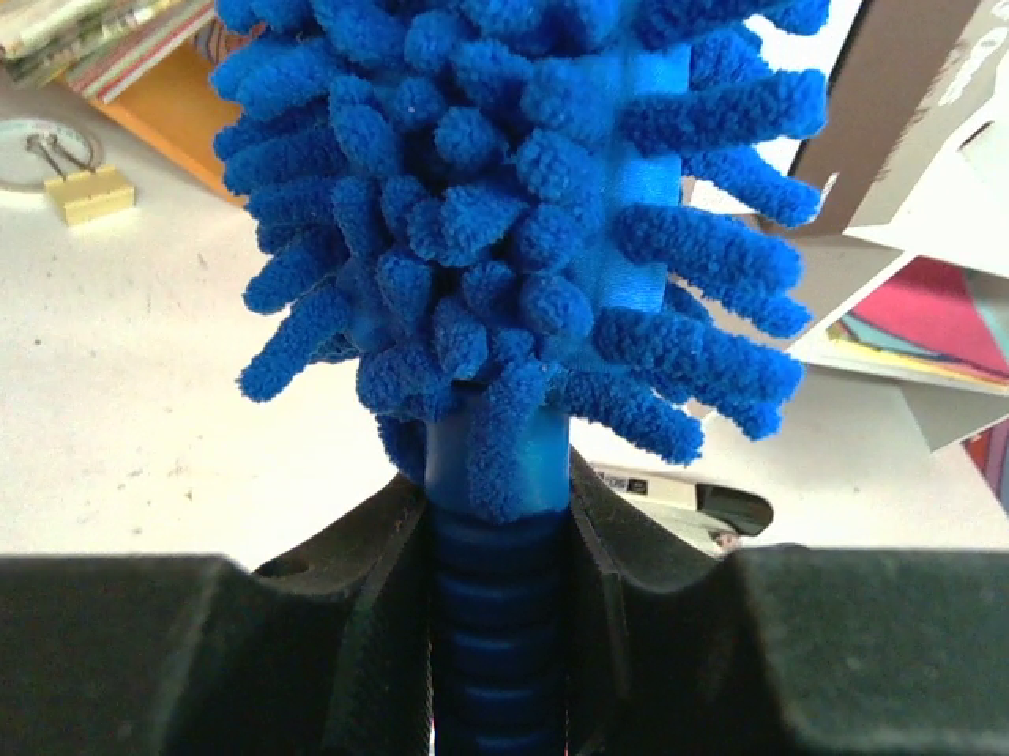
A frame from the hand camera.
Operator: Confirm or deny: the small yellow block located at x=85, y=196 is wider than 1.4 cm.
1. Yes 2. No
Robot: 1
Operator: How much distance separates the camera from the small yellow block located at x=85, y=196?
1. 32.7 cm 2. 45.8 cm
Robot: 2
